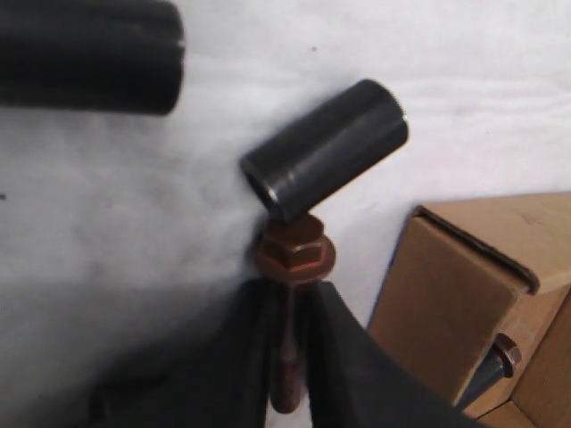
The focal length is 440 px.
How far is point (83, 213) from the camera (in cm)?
8.2
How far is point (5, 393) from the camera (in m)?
0.091
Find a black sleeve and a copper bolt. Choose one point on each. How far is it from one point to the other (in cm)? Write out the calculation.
Black sleeve: pixel (326, 147), depth ≈ 8.7 cm
Copper bolt: pixel (293, 252), depth ≈ 9.6 cm
Offset in the image plane ≈ 2.3 cm
Depth offset = 9.6 - 8.7 = 0.9 cm
Distance = √(offset in the image plane² + depth offset²) = √(2.3² + 0.9²) = 2.5 cm
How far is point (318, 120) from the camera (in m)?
0.089
